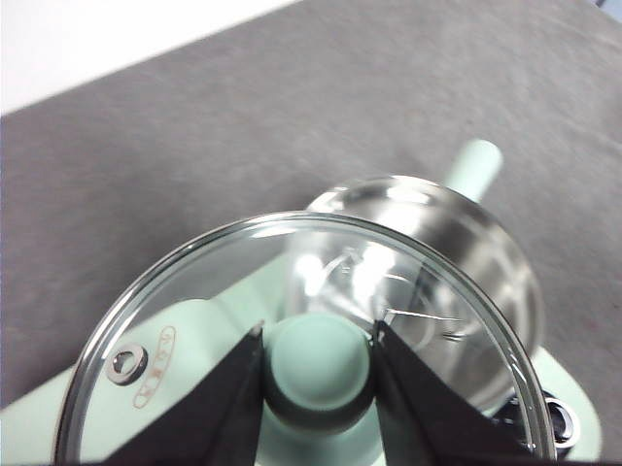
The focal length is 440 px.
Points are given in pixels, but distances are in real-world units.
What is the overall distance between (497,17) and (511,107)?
0.178 m

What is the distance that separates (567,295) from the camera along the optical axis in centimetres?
43.6

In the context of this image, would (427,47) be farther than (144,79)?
Yes

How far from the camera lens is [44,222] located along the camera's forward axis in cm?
40.6

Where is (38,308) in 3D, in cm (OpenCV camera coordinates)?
(-23.3, 6.2, 36.9)

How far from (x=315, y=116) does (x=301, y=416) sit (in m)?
0.444

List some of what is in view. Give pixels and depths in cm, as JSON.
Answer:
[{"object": "lid", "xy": [176, 321], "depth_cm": 16.3}]

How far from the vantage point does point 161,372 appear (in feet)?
0.509

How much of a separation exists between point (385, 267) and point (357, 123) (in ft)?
1.179

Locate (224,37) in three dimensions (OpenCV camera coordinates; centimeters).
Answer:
(-11.6, -24.4, 55.2)

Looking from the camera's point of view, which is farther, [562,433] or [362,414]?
[562,433]

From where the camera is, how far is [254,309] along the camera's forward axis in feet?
0.561

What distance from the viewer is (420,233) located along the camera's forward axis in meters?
0.299

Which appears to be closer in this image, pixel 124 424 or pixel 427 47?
pixel 124 424

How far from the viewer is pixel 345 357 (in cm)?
10.8

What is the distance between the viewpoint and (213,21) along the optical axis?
54.8cm

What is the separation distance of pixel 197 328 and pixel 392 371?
0.304 feet

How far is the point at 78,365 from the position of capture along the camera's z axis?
0.149m
